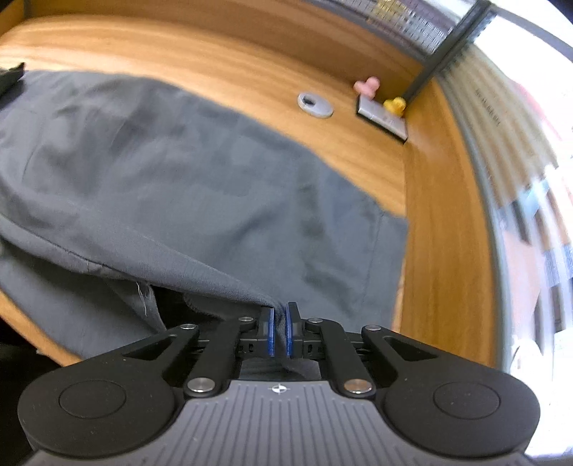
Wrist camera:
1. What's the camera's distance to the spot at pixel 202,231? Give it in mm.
226 mm
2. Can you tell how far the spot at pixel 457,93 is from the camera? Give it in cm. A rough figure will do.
33 cm
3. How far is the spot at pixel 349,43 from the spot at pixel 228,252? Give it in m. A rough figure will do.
0.47 m
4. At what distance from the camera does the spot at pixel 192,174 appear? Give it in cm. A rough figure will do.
25 cm
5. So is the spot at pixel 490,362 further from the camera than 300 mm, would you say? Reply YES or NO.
NO
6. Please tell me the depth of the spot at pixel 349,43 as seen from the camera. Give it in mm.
408 mm
